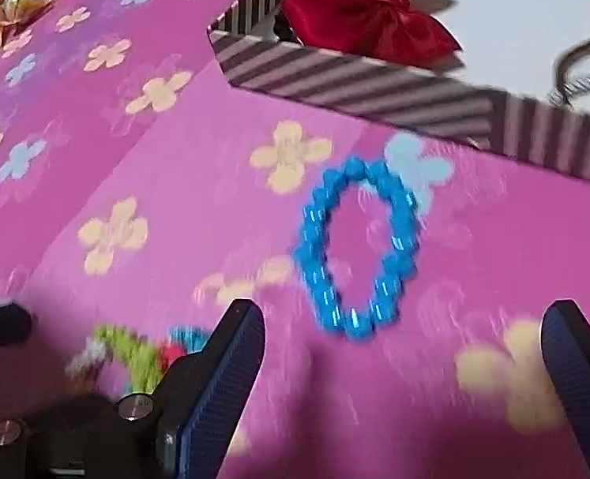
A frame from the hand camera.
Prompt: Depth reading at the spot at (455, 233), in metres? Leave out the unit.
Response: 0.173

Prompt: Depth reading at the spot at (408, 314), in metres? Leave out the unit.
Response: 0.162

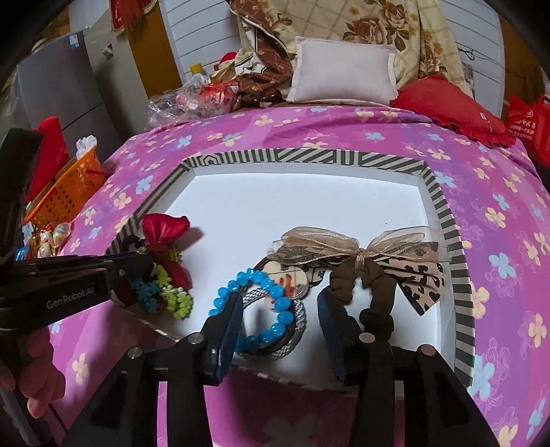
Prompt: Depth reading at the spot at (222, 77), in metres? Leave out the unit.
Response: 0.731

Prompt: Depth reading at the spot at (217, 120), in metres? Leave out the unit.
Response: 0.552

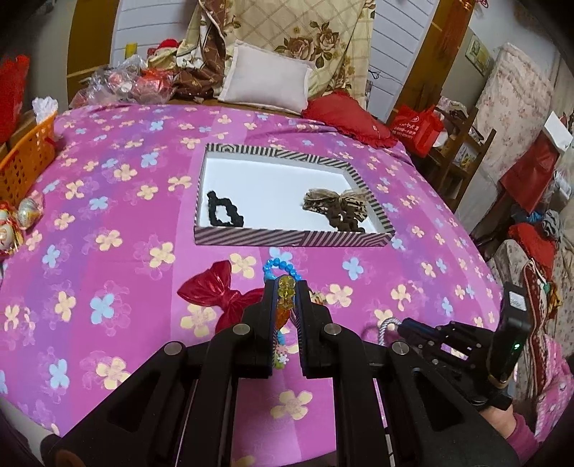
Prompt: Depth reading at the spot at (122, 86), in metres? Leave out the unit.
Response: 0.580

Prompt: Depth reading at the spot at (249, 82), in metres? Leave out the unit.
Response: 0.801

